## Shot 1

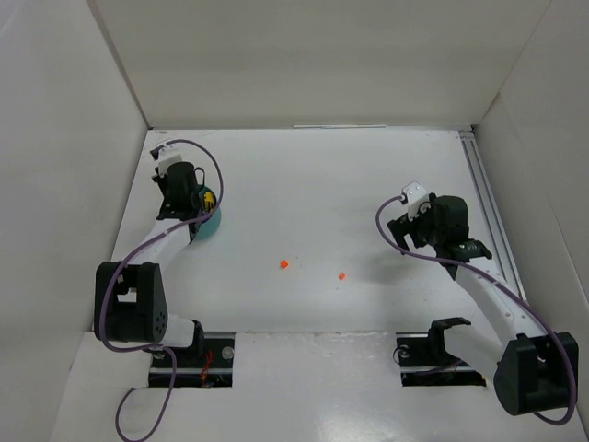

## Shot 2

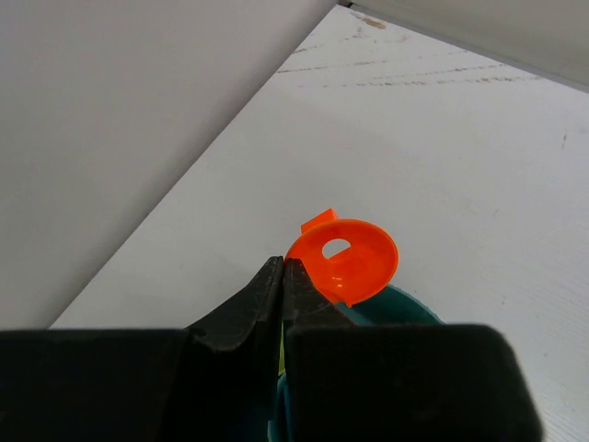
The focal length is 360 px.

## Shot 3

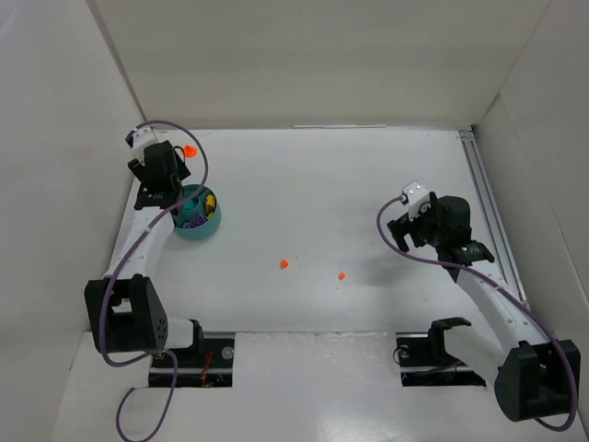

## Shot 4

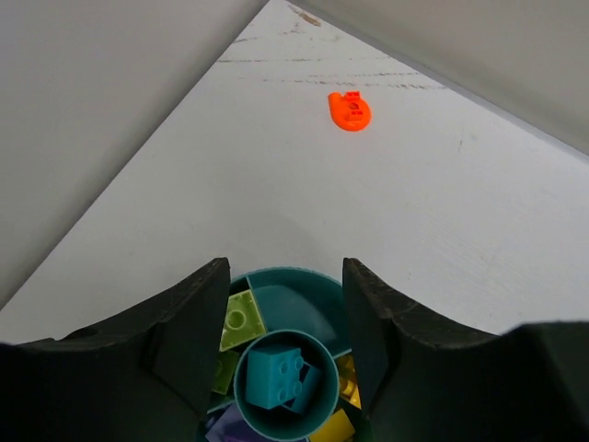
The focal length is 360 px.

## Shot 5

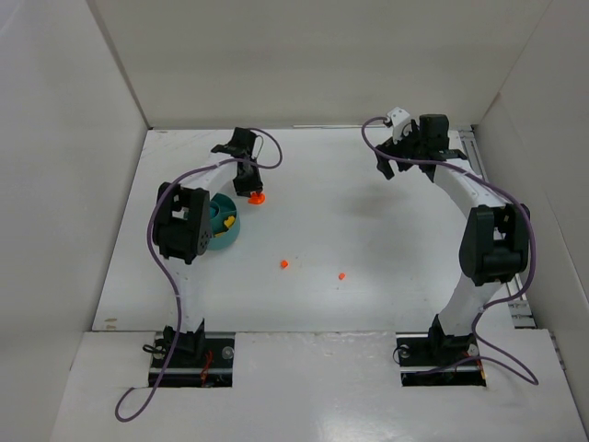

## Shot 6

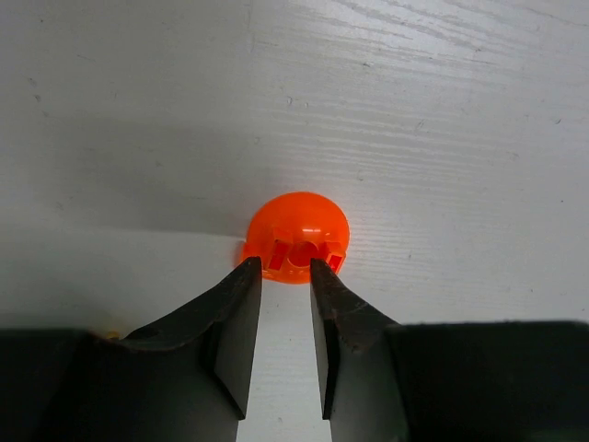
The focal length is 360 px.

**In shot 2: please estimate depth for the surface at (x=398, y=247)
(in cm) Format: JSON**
{"estimate_cm": 31.0}

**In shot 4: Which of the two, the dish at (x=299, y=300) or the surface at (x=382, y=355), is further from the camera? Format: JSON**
{"estimate": "dish at (x=299, y=300)"}

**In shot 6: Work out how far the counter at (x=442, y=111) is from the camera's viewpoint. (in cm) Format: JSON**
{"estimate_cm": 14.7}

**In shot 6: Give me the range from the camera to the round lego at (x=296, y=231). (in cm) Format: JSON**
{"estimate_cm": 15.5}

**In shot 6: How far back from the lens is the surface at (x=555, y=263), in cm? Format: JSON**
{"estimate_cm": 19.6}

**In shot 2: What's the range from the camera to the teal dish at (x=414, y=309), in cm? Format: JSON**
{"estimate_cm": 20.9}

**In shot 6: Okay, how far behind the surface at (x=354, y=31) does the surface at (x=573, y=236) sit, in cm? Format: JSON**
{"estimate_cm": 6.0}

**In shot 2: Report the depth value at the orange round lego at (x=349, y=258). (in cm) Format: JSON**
{"estimate_cm": 16.5}

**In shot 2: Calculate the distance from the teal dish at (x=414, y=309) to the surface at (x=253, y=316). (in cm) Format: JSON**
{"estimate_cm": 14.9}

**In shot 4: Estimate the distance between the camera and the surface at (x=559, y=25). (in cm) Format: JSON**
{"estimate_cm": 34.1}

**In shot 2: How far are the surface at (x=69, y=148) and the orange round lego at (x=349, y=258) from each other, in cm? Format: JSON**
{"estimate_cm": 22.2}

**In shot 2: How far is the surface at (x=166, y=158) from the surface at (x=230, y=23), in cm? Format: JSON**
{"estimate_cm": 13.6}

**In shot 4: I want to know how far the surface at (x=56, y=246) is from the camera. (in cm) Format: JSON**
{"estimate_cm": 34.5}

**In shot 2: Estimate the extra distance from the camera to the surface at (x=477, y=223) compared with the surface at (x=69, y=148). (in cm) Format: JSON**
{"estimate_cm": 5.3}

